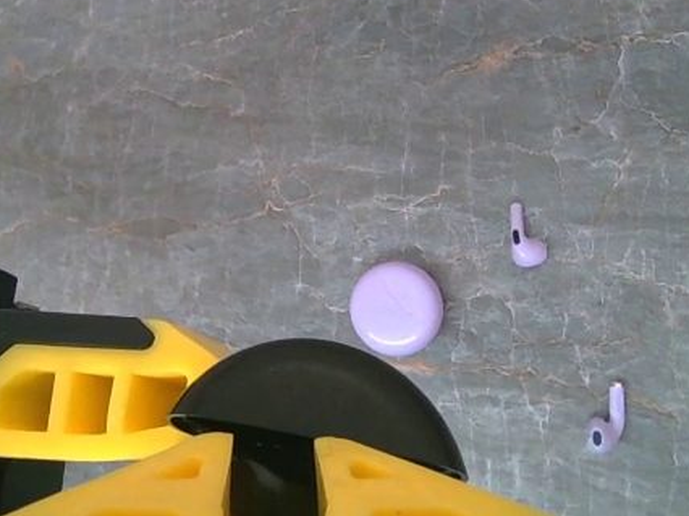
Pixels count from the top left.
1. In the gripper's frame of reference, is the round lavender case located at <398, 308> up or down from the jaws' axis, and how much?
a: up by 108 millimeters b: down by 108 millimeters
b
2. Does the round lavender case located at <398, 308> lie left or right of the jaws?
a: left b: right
b
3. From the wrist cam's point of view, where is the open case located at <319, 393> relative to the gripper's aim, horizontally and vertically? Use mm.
Right by 6 millimeters, up by 10 millimeters.
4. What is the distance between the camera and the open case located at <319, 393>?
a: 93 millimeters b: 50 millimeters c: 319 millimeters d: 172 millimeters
a
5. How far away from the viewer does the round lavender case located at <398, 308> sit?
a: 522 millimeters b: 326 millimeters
b
